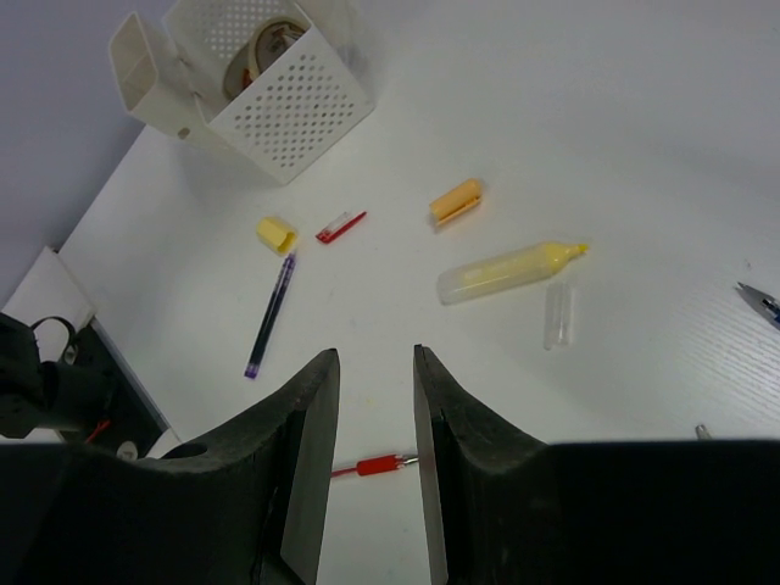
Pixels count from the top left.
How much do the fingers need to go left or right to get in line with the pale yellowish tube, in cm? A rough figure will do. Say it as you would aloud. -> Ten centimetres to the right
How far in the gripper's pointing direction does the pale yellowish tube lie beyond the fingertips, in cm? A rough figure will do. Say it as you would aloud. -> Fourteen centimetres
